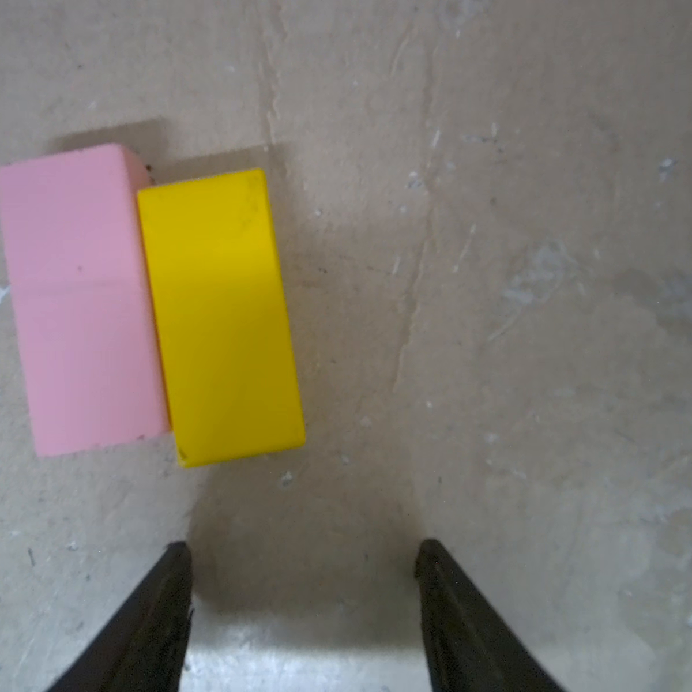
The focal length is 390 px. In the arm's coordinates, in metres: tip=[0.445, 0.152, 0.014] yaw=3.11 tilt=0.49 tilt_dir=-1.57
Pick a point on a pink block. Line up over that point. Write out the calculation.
Pink block: pixel (81, 300)
Going straight down, the gripper lands at: (300, 557)
Offset right in the picture ≈ -0.048 m
Offset up in the picture ≈ 0.059 m
Picture right, in the arm's axes = (cos(yaw), sin(yaw)) = (cos(3.11), sin(3.11)) = (-1.000, 0.032)
Picture up, in the arm's axes = (-sin(yaw), cos(yaw)) = (-0.032, -1.000)
Move = offset right × picture right + offset up × picture up = -0.048 × (-1.000, 0.032) + 0.059 × (-0.032, -1.000) = (0.046, -0.061) m
Goal = tip + move = (0.445, 0.152) + (0.046, -0.061) = (0.491, 0.091) m
Distance to move = √(0.046² + (-0.061)²) = 0.076 m
Lined up before the move (within 0.02 m)? 0.076 ≥ 0.02, so no
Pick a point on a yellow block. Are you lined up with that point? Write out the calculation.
Yellow block: pixel (225, 318)
Going straight down, the gripper lands at: (300, 557)
Offset right in the picture ≈ -0.016 m
Offset up in the picture ≈ 0.055 m
Picture right, in the arm's axes = (cos(yaw), sin(yaw)) = (cos(3.11), sin(3.11)) = (-1.000, 0.032)
Picture up, in the arm's axes = (-sin(yaw), cos(yaw)) = (-0.032, -1.000)
Move = offset right × picture right + offset up × picture up = -0.016 × (-1.000, 0.032) + 0.055 × (-0.032, -1.000) = (0.014, -0.056) m
Goal = tip + move = (0.445, 0.152) + (0.014, -0.056) = (0.459, 0.096) m
Distance to move = √(0.014² + (-0.056)²) = 0.058 m
Lined up (within 0.02 m)? 0.058 ≥ 0.02, so no
